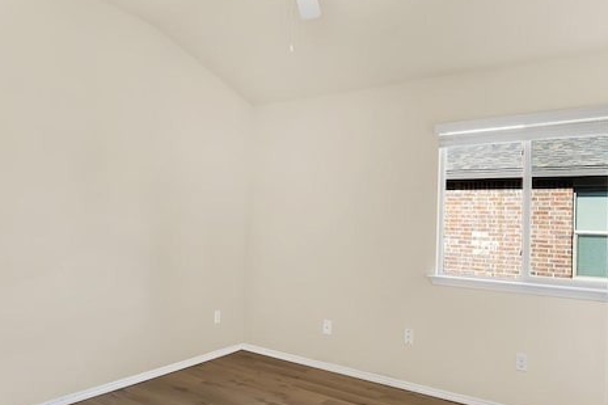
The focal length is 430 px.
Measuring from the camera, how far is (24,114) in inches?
109

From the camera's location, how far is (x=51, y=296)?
289cm

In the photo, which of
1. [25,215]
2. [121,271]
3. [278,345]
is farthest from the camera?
[278,345]

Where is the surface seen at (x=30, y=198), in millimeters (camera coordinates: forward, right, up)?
(2798, -1758, 26)

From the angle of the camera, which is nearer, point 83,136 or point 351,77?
point 83,136

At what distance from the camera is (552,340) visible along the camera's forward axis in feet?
9.32

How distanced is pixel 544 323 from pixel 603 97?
1.51m

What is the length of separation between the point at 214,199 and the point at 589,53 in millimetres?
3144

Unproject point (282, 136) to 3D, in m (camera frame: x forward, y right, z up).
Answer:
(4.26, -0.21, 0.65)

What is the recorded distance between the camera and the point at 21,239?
9.03 feet

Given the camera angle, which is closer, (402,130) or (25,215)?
(25,215)

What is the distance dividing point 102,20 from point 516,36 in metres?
2.91

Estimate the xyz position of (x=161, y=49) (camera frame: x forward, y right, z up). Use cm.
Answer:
(361, -118, 128)

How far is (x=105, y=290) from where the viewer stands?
3216mm

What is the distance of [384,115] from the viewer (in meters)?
3.63

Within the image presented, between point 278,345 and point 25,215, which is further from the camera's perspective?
point 278,345

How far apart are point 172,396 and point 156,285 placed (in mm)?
882

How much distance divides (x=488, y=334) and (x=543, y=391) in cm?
46

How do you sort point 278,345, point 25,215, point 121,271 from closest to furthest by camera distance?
point 25,215 < point 121,271 < point 278,345

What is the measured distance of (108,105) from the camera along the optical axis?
3236 mm

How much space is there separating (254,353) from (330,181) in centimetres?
184

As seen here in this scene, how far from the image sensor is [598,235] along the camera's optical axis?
2.81 metres

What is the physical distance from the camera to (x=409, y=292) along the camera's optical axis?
3438 millimetres
